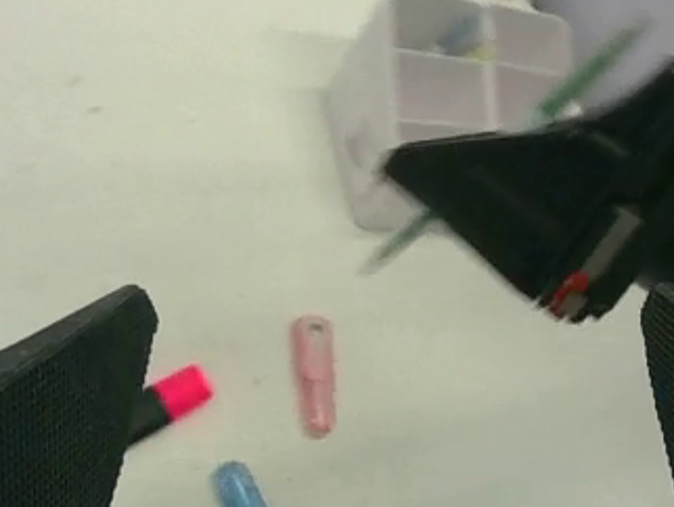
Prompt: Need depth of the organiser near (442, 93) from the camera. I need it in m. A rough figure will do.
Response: 0.68 m

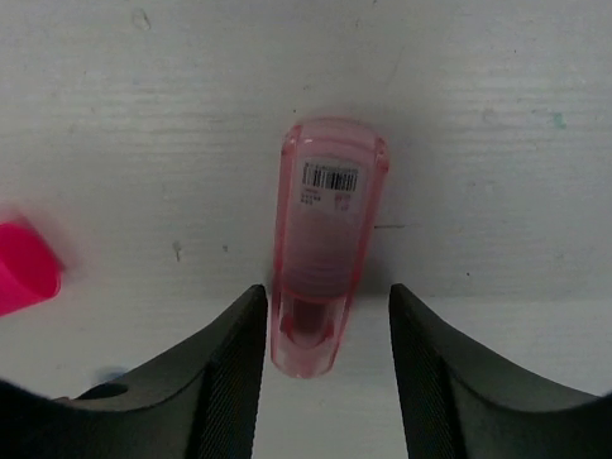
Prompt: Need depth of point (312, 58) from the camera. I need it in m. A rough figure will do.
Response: 0.12 m

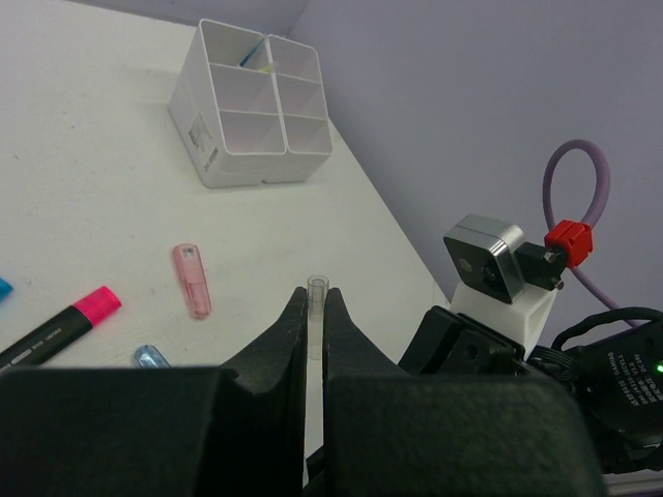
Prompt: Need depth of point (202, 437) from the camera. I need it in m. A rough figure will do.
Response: 0.03 m

